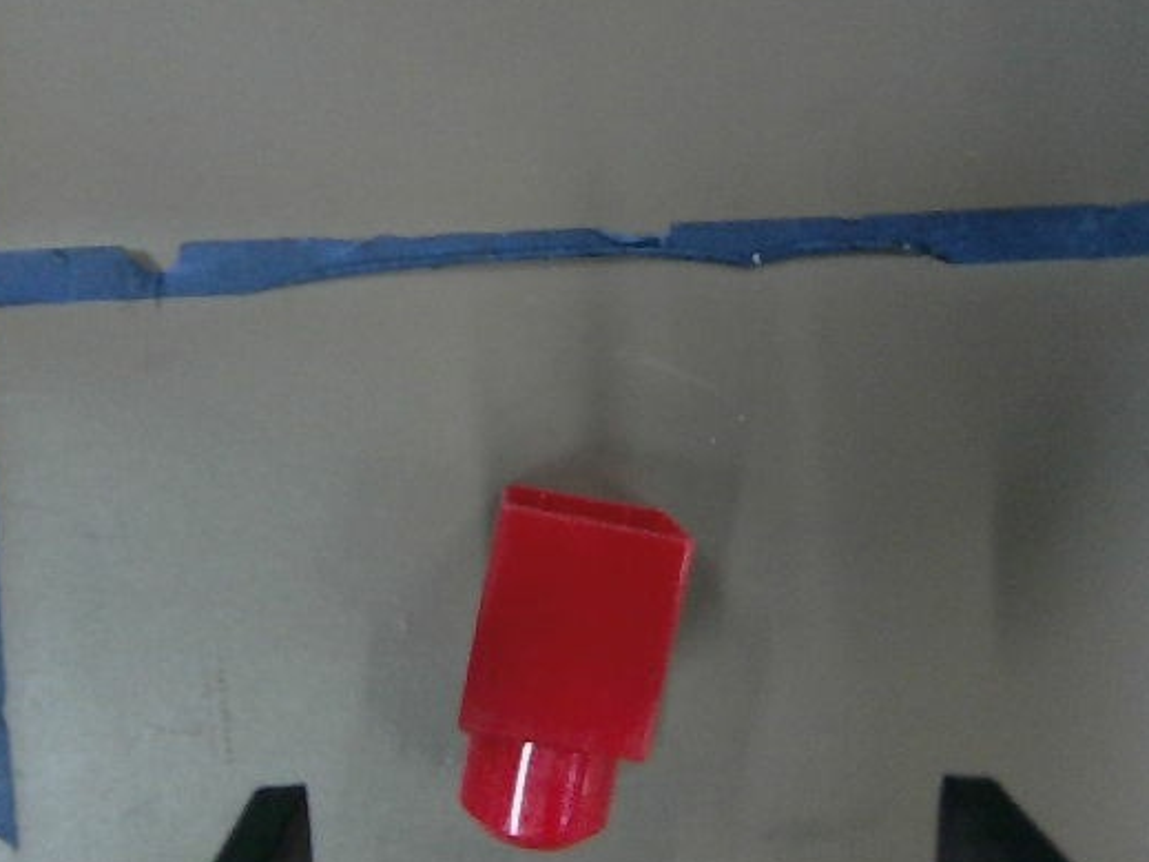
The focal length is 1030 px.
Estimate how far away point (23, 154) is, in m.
0.19
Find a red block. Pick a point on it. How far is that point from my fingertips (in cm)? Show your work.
Where the fingertips would meet: at (618, 803), depth ≈ 16.0 cm
Red block: at (585, 588), depth ≈ 16.2 cm
Forward = object depth - fingertip depth = 16.2 - 16.0 = 0.2 cm
Right of the fingertips ≈ -0.5 cm
Down from the fingertips ≈ -3.3 cm
Straight-line distance = √(forward² + right² + down²) = √(0.2² + (-0.5)² + (-3.3)²) = 3.3 cm
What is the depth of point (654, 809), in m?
0.20
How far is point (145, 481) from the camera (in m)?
0.19
